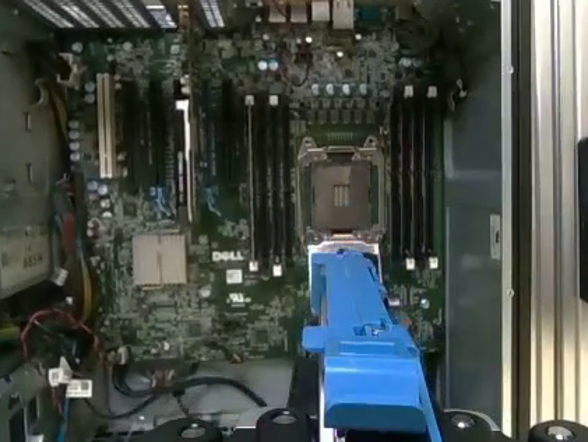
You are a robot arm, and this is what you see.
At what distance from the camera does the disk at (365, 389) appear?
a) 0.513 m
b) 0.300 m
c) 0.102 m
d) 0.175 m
c)
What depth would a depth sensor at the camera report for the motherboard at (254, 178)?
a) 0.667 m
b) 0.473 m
b)
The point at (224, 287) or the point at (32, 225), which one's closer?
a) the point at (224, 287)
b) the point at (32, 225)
b)
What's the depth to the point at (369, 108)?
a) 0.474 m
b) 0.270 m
a)
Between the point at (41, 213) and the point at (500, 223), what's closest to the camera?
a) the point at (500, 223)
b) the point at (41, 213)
a)
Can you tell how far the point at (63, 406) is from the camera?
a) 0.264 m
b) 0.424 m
b)
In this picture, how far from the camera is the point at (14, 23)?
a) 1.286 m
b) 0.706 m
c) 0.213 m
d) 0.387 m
d)
